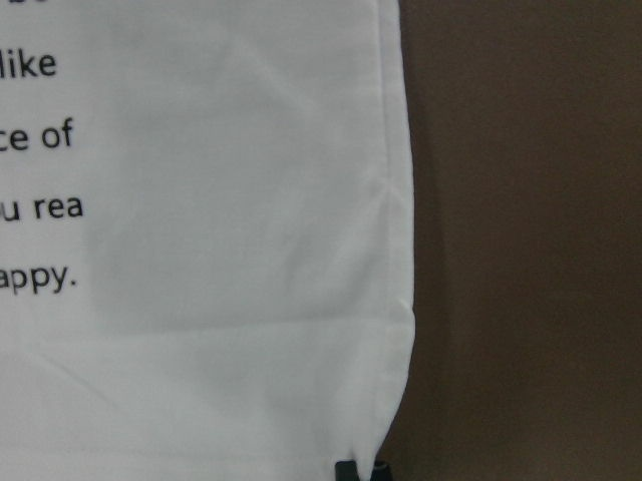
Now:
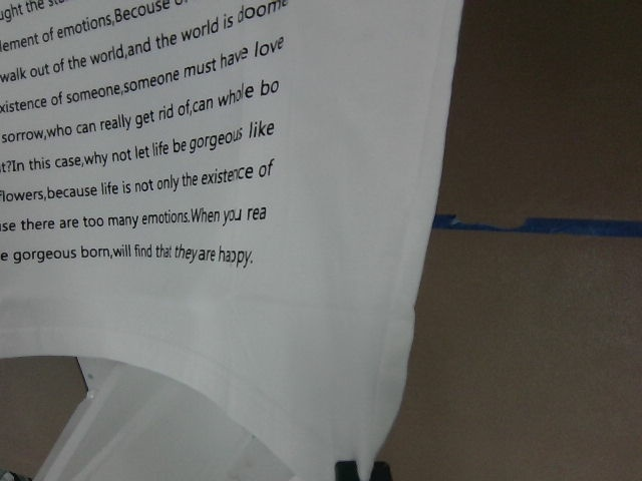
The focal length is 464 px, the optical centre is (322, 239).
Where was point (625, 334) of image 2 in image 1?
out of view
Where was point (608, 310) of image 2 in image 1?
out of view
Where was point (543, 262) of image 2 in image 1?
out of view
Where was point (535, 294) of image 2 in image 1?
out of view
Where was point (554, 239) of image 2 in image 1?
out of view
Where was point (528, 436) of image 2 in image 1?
out of view
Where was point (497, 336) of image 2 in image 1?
out of view
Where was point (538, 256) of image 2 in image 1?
out of view
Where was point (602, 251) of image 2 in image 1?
out of view
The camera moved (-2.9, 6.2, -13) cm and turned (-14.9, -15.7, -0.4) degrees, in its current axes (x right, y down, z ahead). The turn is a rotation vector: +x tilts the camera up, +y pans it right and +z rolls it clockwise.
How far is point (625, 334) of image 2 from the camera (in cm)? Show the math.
Match in image 1: out of view, so can't triangulate
Depth ≈ 28.5 cm
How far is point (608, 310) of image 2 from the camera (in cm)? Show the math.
Match in image 1: out of view, so can't triangulate
Depth ≈ 28.4 cm
